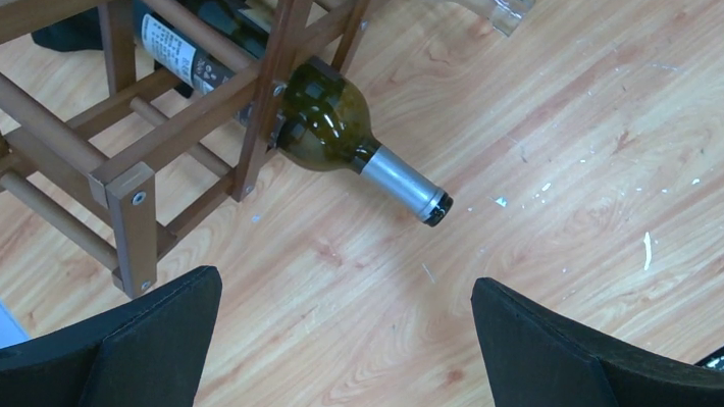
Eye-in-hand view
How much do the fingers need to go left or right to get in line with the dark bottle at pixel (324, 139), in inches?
0.7 in to the left.

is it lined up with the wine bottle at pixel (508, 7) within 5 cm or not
No.

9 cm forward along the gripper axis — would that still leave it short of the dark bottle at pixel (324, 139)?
Yes.

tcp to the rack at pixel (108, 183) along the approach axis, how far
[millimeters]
47 mm.

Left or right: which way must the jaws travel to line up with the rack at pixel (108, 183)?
Left.

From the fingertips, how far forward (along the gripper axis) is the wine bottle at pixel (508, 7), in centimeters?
24.5 cm.

